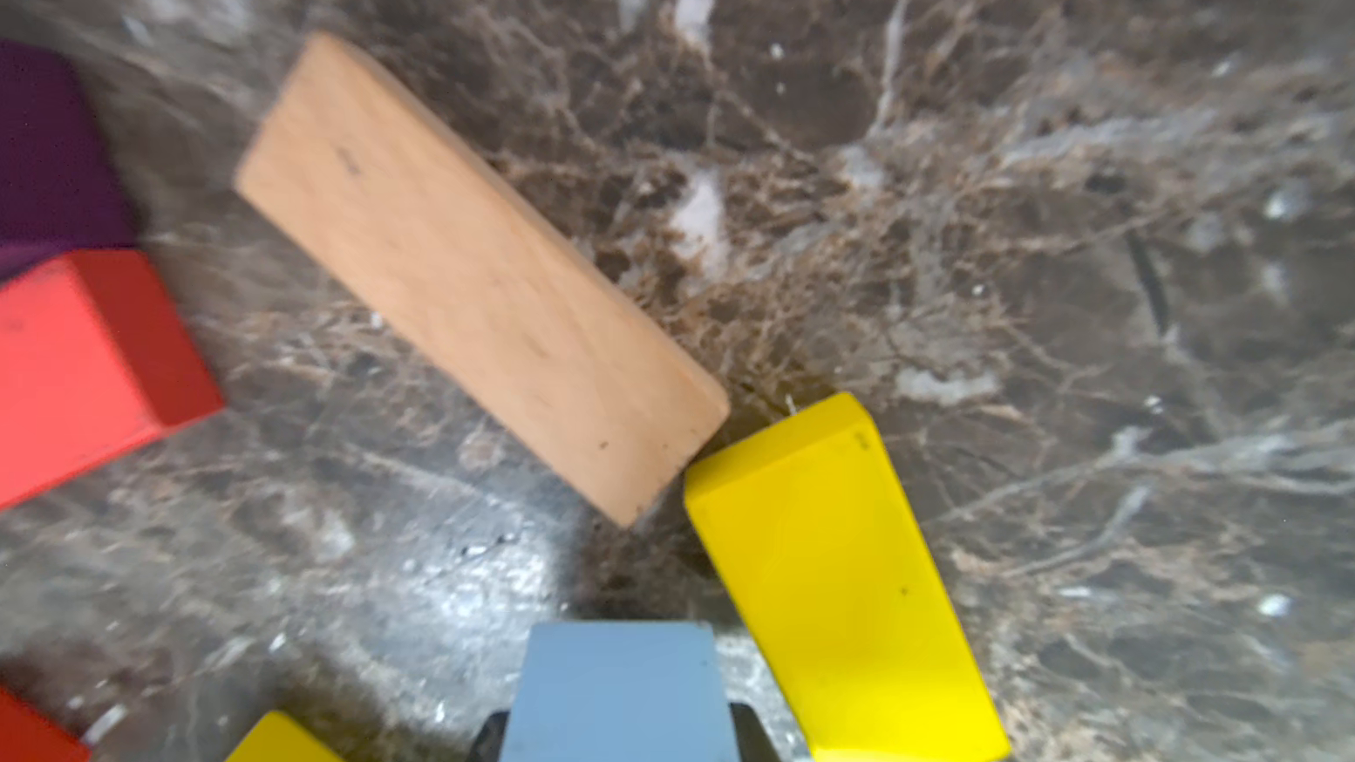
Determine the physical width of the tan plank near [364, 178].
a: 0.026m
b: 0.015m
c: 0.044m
a
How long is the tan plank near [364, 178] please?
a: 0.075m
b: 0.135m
a
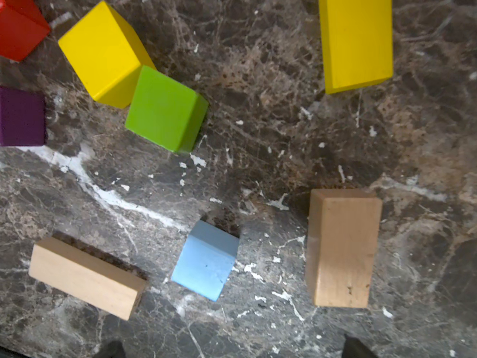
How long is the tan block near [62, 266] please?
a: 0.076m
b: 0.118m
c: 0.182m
a
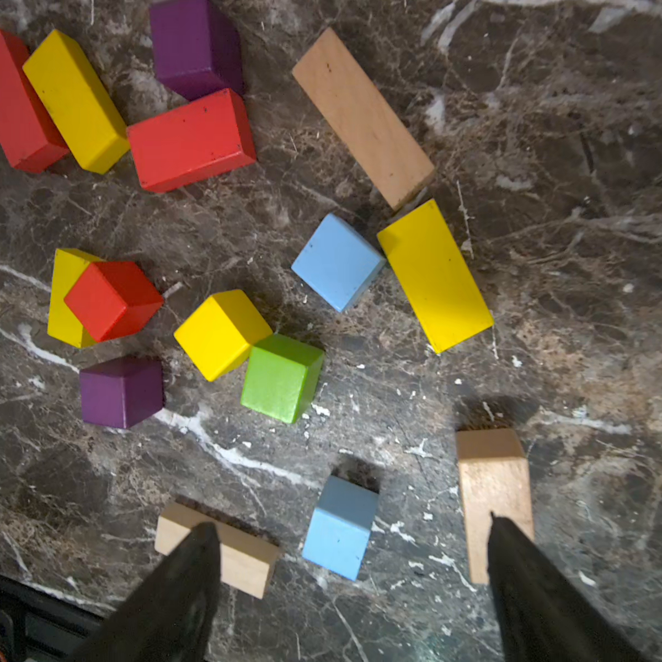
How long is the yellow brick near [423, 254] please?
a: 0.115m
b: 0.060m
b
